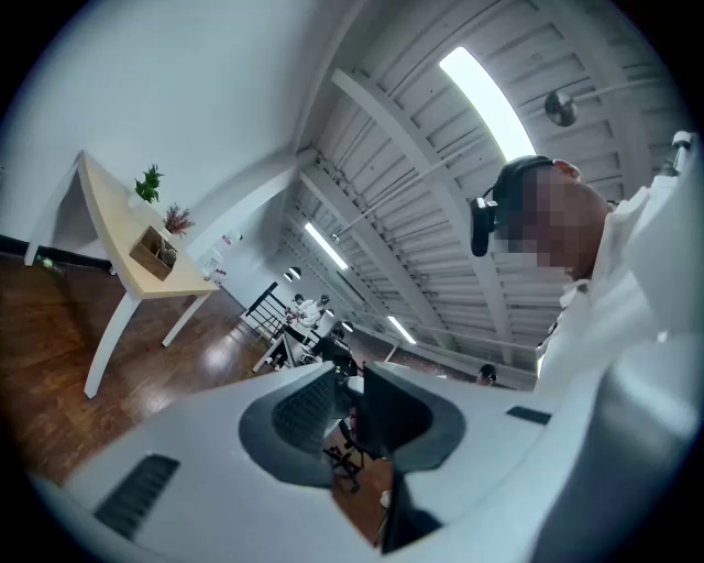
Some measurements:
Q: the camera and the point at (396, 304) less than 3m apart? Yes or no?
A: no
Q: I'd like to know the distance between the point at (468, 265) and the point at (240, 195). Answer in m. Number only.
A: 3.12
Q: Estimate how far from the lens the point at (240, 195) is. Answer in m. Number only.
A: 1.70
Q: If you stretched a string from the point at (245, 199) straight to the point at (340, 173), how long would it be, in m? Number only.
A: 1.41
